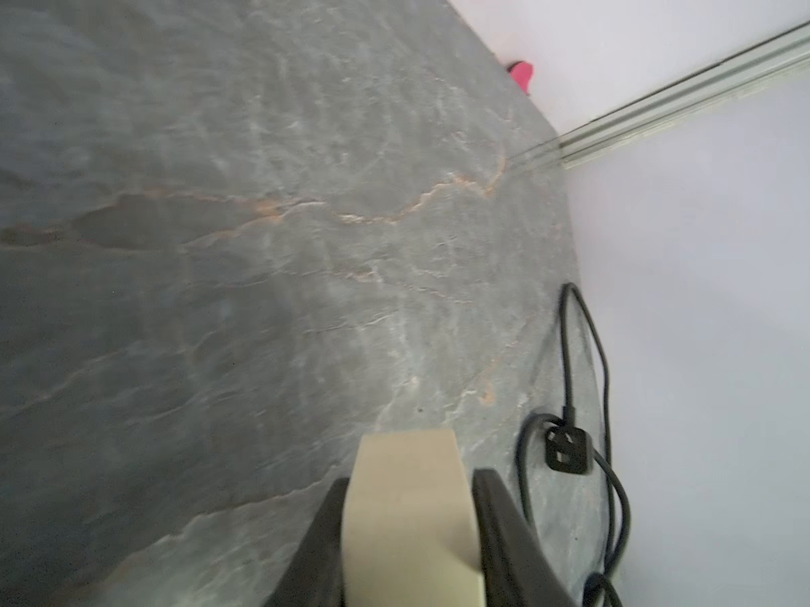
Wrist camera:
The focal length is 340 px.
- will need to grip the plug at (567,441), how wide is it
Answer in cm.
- 4.1 cm
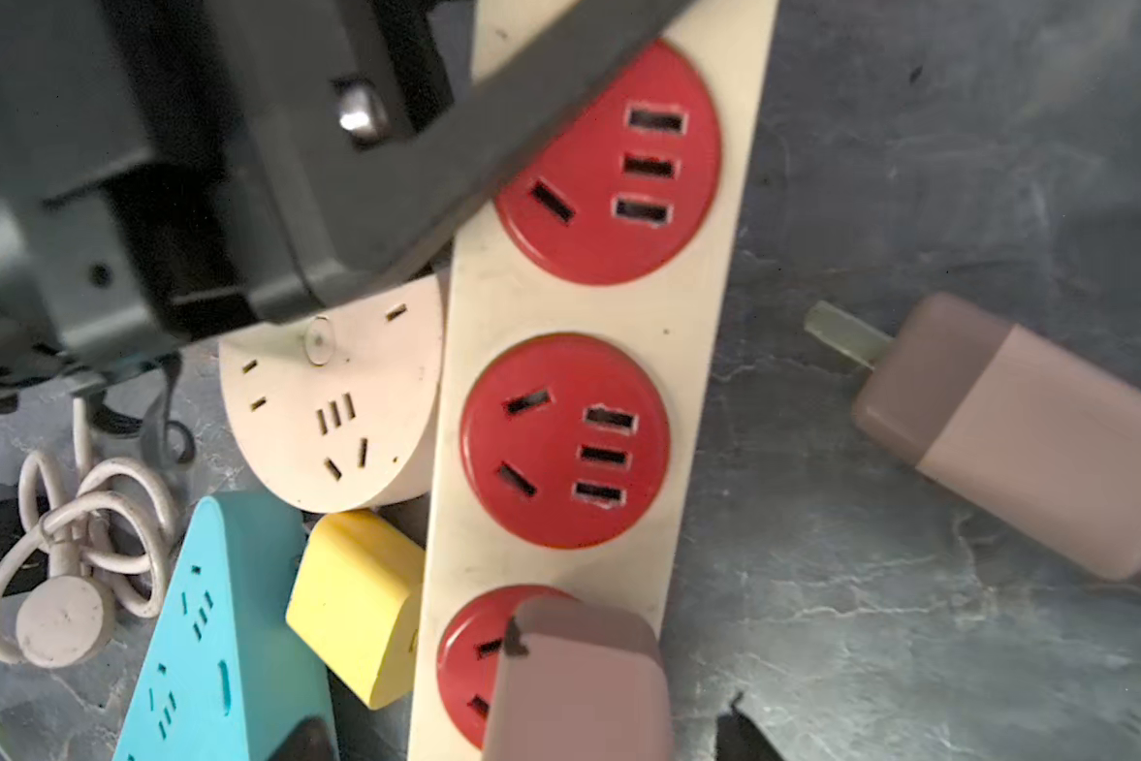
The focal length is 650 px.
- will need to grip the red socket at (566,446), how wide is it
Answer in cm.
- 3.4 cm
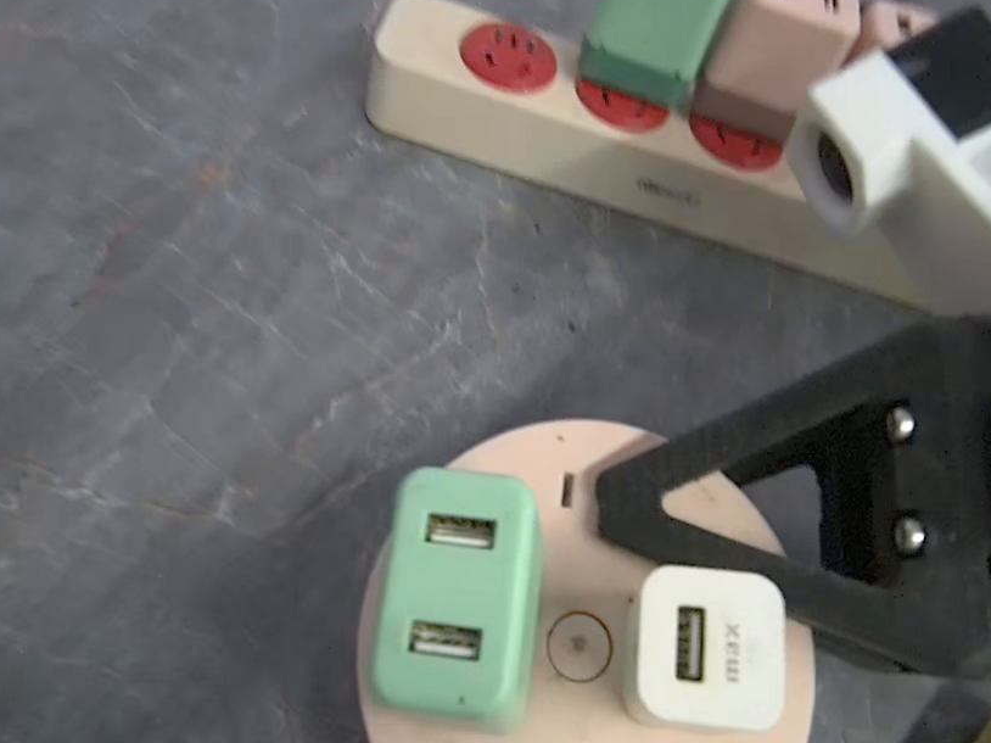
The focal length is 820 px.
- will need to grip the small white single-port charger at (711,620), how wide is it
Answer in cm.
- 2.6 cm
